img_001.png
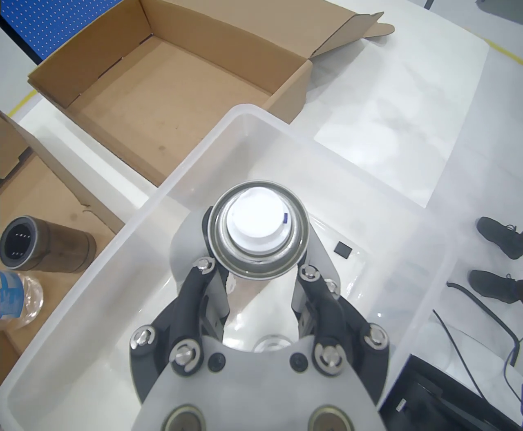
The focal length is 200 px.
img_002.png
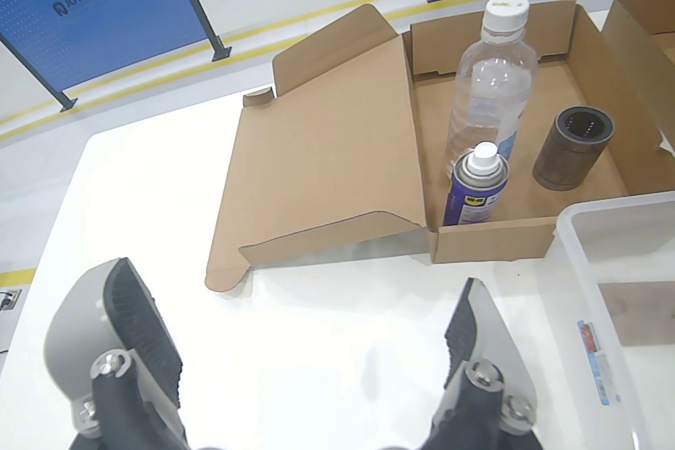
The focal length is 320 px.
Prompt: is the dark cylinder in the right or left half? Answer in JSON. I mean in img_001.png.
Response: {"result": "left"}

